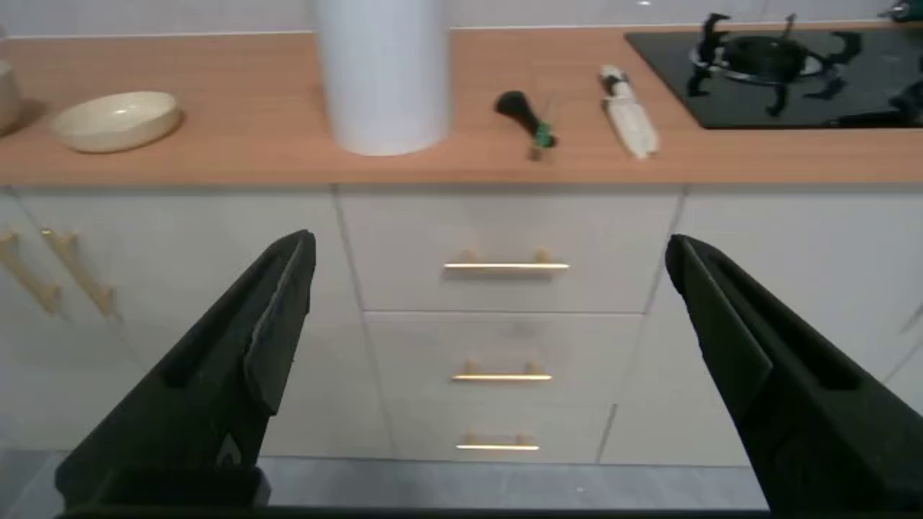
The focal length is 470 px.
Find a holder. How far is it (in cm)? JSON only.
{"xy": [381, 72], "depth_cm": 47.3}
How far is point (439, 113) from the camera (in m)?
0.54
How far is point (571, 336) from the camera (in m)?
0.73
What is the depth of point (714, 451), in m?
0.97
